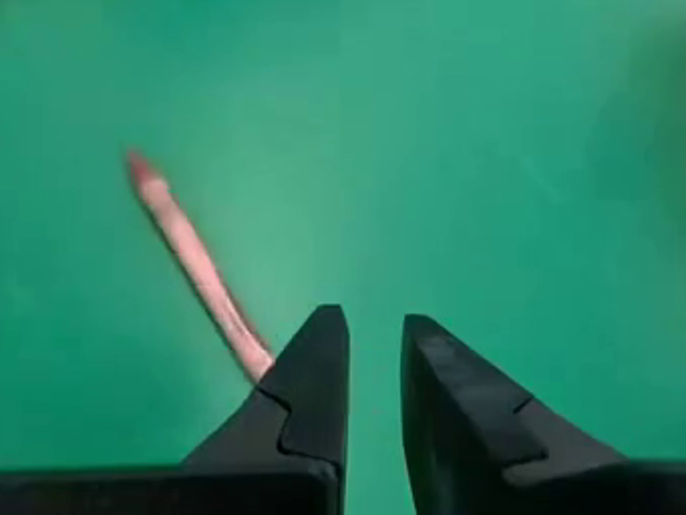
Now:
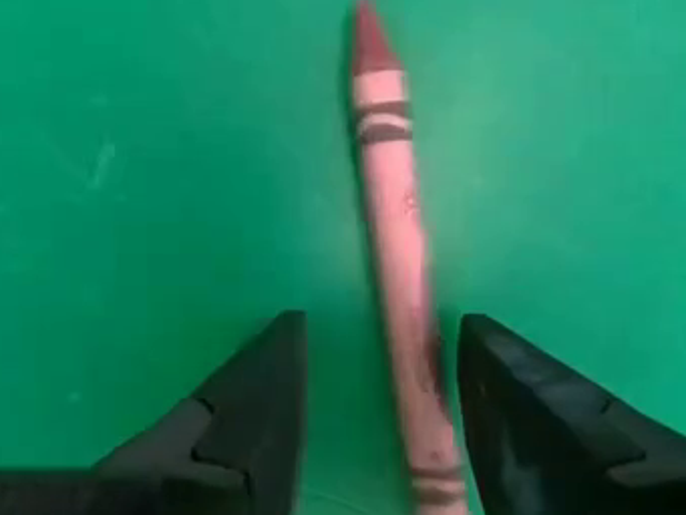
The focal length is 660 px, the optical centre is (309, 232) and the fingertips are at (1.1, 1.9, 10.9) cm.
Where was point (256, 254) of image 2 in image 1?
[125, 310]
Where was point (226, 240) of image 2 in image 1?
[104, 308]
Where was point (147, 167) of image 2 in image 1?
[41, 284]
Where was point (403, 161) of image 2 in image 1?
[184, 225]
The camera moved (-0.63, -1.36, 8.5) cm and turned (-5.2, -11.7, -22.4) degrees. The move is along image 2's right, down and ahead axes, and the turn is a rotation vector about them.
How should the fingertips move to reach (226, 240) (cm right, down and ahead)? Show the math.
Match in image 1: (104, 308)
Lens distortion: small
Corrected for the turn = (104, 308) rotated by (5.2, 11.7, 22.4) degrees = (241, 192)
Disparity in y = 192 − 240 = -48 px
Pixels from centre = 192 − 232 = -40 px
Depth = (focal length × move down − pixels from centre × move ahead) / disparity = (660 × (-1.36) − (-40) × 8.5) / (-48) = (-897.6 − (-340)) / (-48) = -557.6 / (-48) = 11.6 cm
Right of the camera = (x − centre x) × depth / focal length = (226 − 309) × 11.6 / 660 = -1.5 cm
Down from the camera = (y − centre y) × depth / focal length = (240 − 232) × 11.6 / 660 = 0.1 cm
From the fingertips = (right, down, depth) − fingertips = (-1.5, 0.1, 11.6) − (1.1, 1.9, 10.9) = (-2.6, -1.8, 0.7) cm
If I closed now, would that point be between the fingertips? maybe
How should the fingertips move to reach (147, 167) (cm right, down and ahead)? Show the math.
Match in image 1: (41, 284)
Lens distortion: small
Corrected for the turn = (41, 284) rotated by (5.2, 11.7, 22.4) degrees = (196, 149)
Disparity in x = 196 − 147 = 49 px
Pixels from centre = 196 − 309 = -113 px
Depth = (focal length × move right − pixels from centre × move ahead) / disparity = (660 × (-0.63) − (-113) × 8.5) / 49 = (-415.8 − (-960.5)) / 49 = 544.7 / 49 = 11.1 cm
Right of the camera = (x − centre x) × depth / focal length = (147 − 309) × 11.1 / 660 = -2.7 cm
Down from the camera = (y − centre y) × depth / focal length = (167 − 232) × 11.1 / 660 = -1.1 cm
From the fingertips = (right, down, depth) − fingertips = (-2.7, -1.1, 11.1) − (1.1, 1.9, 10.9) = (-3.8, -3.0, 0.2) cm
If I closed now, would that point be between the fingertips? no
